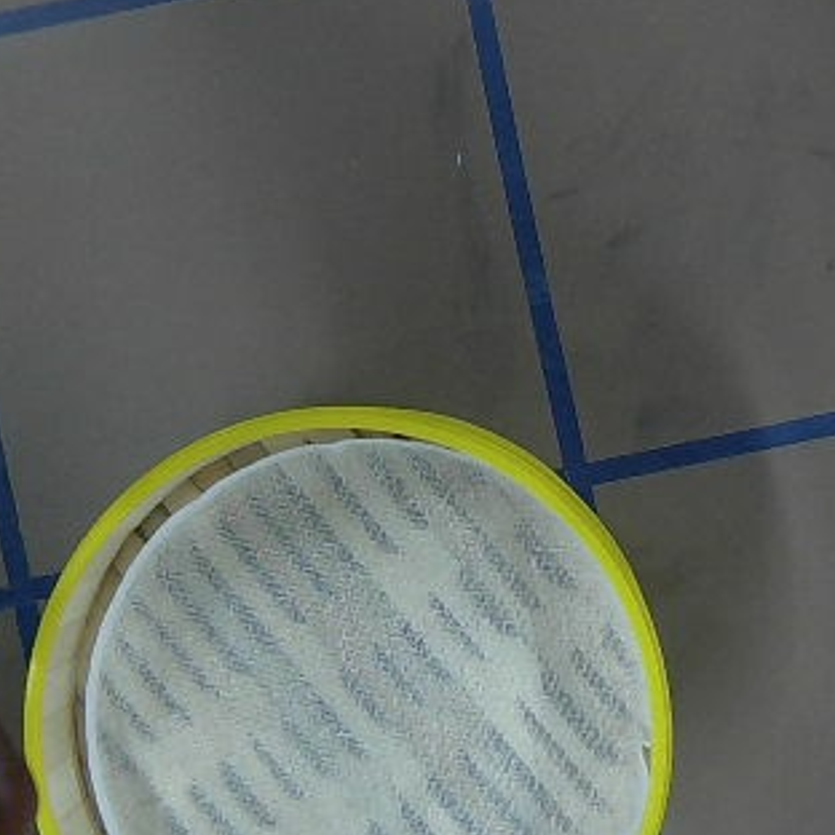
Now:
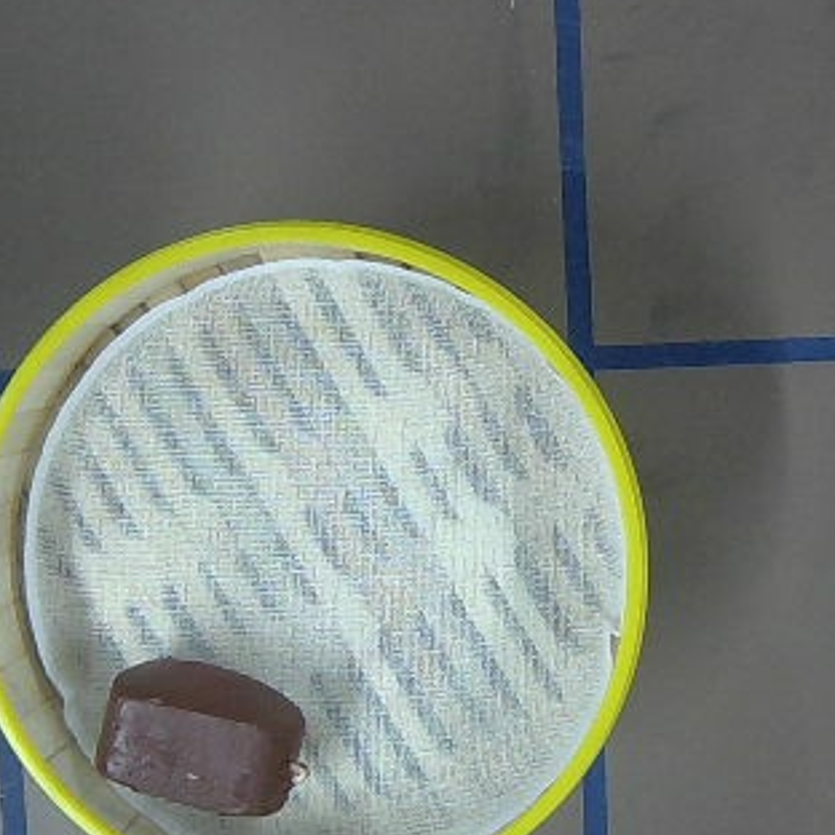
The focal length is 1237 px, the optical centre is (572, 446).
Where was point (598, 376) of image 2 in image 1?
[593, 493]
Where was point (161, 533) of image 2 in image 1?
[212, 718]
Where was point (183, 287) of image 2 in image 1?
[198, 487]
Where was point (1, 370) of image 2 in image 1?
[39, 578]
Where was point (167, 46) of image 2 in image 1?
[147, 255]
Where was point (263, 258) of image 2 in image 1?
[268, 449]
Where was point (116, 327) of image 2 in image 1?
[141, 532]
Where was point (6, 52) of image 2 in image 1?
[0, 284]
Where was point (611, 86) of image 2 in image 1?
[563, 222]
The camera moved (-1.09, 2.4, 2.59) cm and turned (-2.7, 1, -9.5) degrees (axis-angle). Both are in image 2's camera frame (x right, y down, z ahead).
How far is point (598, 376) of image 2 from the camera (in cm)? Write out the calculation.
In image 1: (593, 493)
Lens distortion: small
Corrected for the turn = (593, 493) rotated by (2.7, -1, 9.5) degrees = (568, 436)
Disparity in y = 436 - 376 = 60 px
Pixels from centre = 436 - 446 = -10 px
Depth = (focal length * move down - pixels from centre * move ahead) / disparity = (1237 * 2.4 - (-10) * 2.59) / 60 = (2968.8 - (-25.9)) / 60 = 2994.7 / 60 = 49.9 cm
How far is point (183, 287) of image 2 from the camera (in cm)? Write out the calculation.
In image 1: (198, 487)
Lens distortion: small
Corrected for the turn = (198, 487) rotated by (2.7, -1, 9.5) degrees = (177, 365)
Disparity in y = 365 - 287 = 78 px
Pixels from centre = 365 - 446 = -81 px
Depth = (focal length * move down - pixels from centre * move ahead) / disparity = (1237 * 2.4 - (-81) * 2.59) / 78 = (2968.8 - (-209.79)) / 78 = 3178.59 / 78 = 40.8 cm
